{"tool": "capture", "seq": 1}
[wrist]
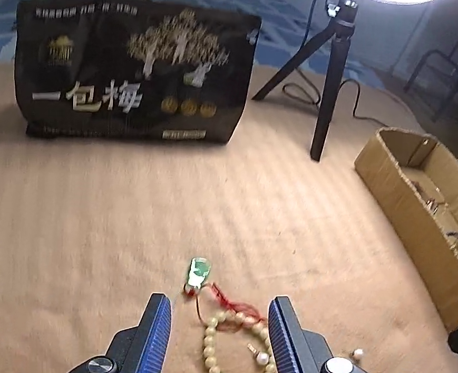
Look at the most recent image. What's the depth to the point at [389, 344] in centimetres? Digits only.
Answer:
24.1
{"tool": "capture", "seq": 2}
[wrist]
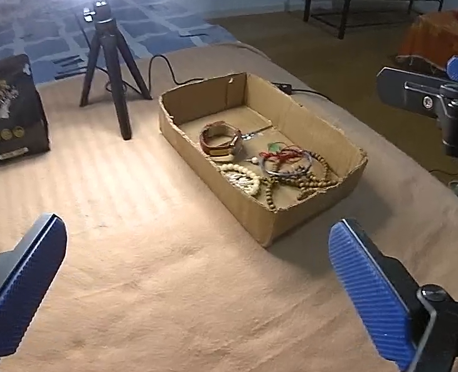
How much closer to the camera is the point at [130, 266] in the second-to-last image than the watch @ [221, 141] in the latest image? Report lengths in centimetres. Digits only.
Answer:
25.0
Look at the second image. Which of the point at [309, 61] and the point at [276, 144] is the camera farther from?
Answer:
point at [309, 61]
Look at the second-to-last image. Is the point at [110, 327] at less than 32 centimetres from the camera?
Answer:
Yes.
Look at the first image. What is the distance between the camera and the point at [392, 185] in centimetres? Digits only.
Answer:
34.0
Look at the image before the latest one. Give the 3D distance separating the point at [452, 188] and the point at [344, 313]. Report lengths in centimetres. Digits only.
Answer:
30.5
